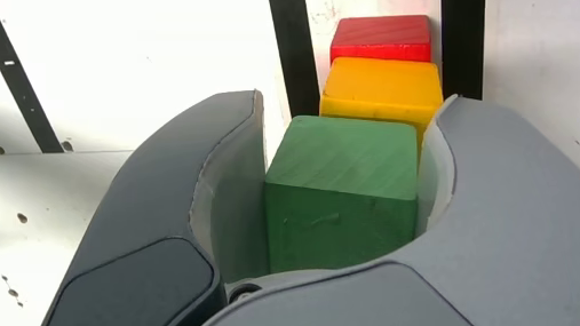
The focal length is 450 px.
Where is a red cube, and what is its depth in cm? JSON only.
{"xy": [386, 38], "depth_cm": 18.4}
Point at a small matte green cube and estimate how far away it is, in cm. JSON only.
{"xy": [342, 175], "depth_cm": 11.9}
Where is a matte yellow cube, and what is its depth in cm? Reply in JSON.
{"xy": [365, 89], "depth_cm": 15.5}
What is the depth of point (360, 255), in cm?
11.9
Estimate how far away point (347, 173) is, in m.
0.12
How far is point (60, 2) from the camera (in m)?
0.25
